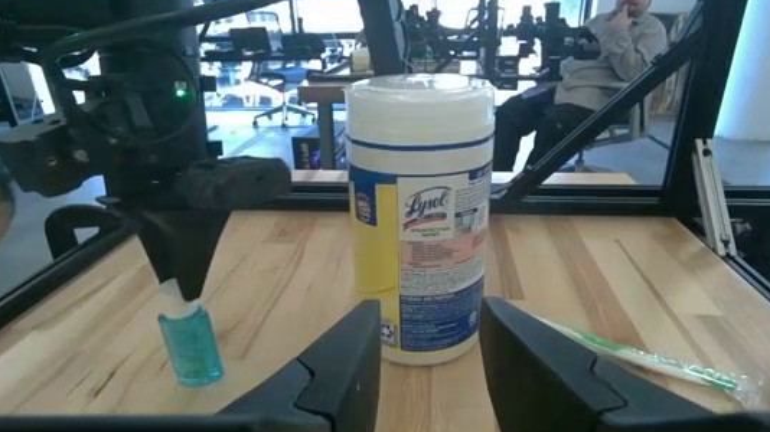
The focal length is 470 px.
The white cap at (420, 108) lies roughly 20.5 cm from the fingertips.
